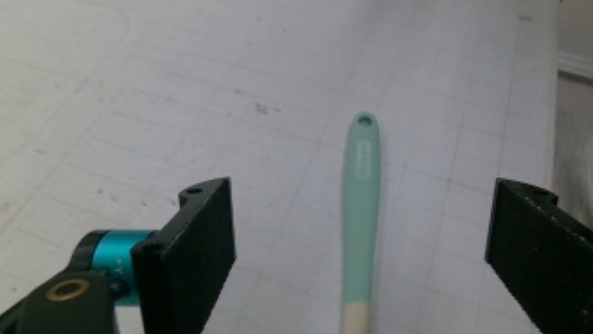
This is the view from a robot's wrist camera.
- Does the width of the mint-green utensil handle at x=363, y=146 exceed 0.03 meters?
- No
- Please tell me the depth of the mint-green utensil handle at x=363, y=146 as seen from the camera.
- 206 millimeters
